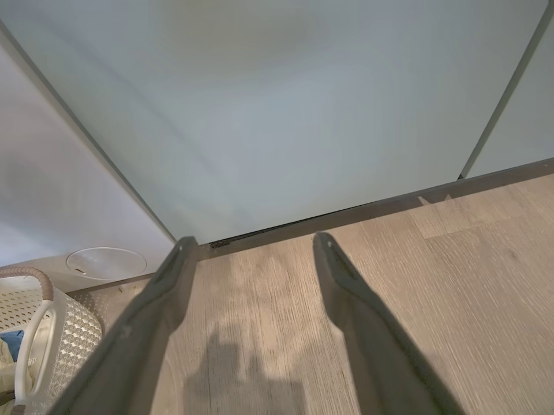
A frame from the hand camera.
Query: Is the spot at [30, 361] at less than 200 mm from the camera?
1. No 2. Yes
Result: 1
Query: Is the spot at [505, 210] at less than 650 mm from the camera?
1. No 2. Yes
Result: 2
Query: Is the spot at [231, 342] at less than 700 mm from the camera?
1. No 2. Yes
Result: 2
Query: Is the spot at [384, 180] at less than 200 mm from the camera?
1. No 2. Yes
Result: 1
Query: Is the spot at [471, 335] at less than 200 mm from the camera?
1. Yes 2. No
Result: 2
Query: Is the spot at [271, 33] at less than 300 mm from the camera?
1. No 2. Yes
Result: 2
